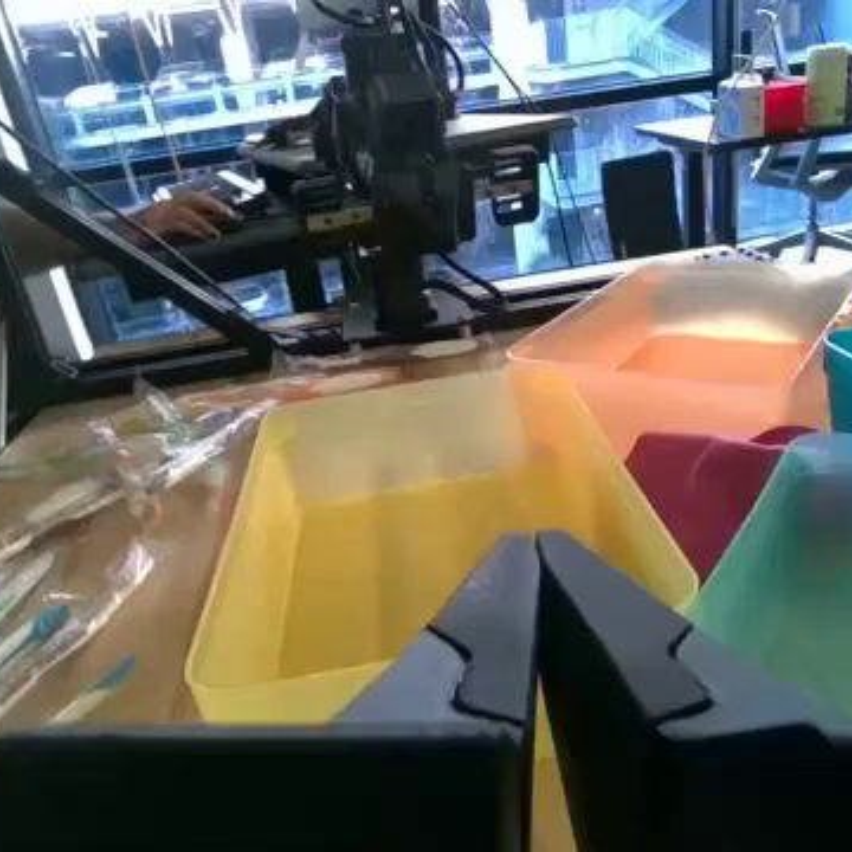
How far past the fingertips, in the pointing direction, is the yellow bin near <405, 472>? 0.362 metres
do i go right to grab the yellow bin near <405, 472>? nope
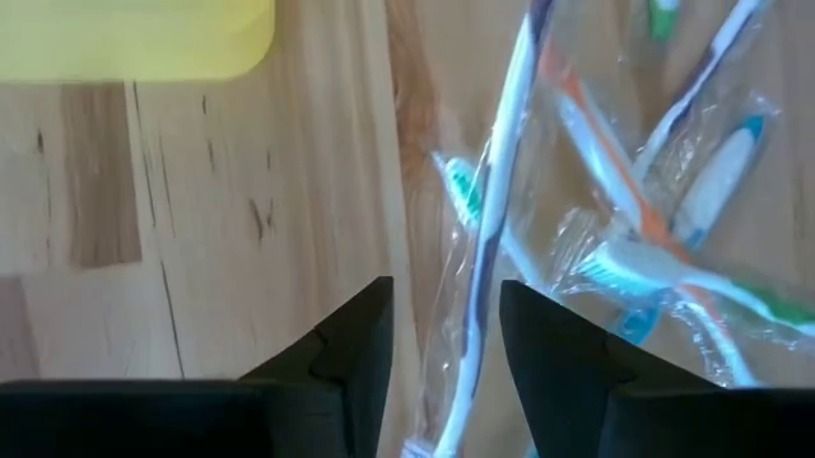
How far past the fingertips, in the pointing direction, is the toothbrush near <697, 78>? 0.084 metres
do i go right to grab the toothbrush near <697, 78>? yep
